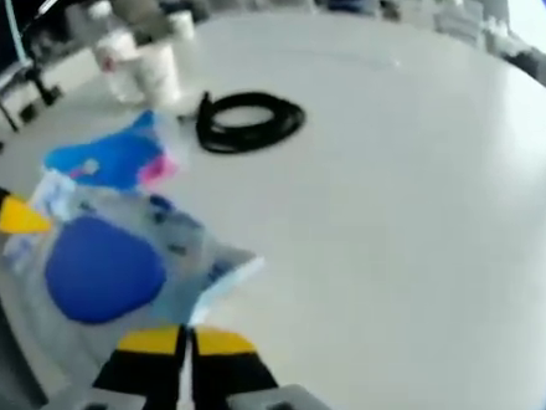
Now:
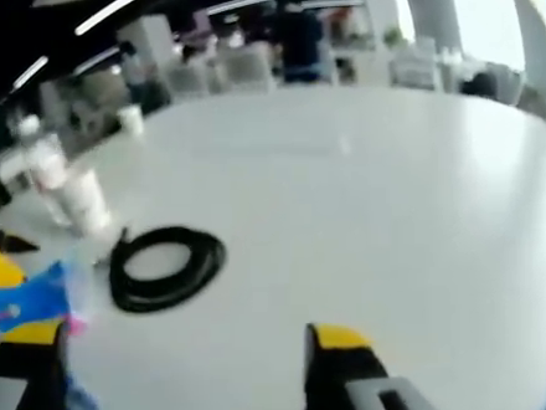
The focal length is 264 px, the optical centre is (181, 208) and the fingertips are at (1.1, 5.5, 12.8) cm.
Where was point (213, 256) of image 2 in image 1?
[294, 117]
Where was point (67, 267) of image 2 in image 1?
[155, 118]
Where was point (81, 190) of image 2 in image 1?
[158, 61]
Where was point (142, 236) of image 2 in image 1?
[224, 98]
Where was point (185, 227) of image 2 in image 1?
[266, 94]
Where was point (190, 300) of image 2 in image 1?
[278, 145]
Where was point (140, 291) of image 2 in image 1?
[228, 137]
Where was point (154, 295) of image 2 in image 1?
[242, 139]
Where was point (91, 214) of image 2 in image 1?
[166, 84]
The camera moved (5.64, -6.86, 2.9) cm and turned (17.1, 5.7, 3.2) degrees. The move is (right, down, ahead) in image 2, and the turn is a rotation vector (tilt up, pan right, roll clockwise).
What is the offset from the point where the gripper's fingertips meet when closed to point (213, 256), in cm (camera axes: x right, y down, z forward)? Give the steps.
Match in image 1: (294, 117)
Lens distortion: too large to triangulate
Depth ~ 23.3 cm
Right of the camera = (x - centre x) * depth / focal length = (213 - 181) * 23.3 / 264 = 2.8 cm
Down from the camera = (y - centre y) * depth / focal length = (256 - 208) * 23.3 / 264 = 4.2 cm
Offset = (right, down, depth) - fingertips = (2.8, 4.2, 23.3) - (1.1, 5.5, 12.8) = (1.7, -1.3, 10.5) cm
Between the fingers? no
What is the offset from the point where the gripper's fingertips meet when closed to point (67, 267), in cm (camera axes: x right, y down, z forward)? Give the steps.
Match in image 1: (155, 118)
Lens distortion: too large to triangulate
Depth ~ 23.3 cm
Right of the camera ~ -11.0 cm
Down from the camera ~ 5.7 cm
Offset = (right, down, depth) - fingertips = (-11.0, 5.7, 23.3) - (1.1, 5.5, 12.8) = (-12.1, 0.2, 10.5) cm
Between the fingers? no
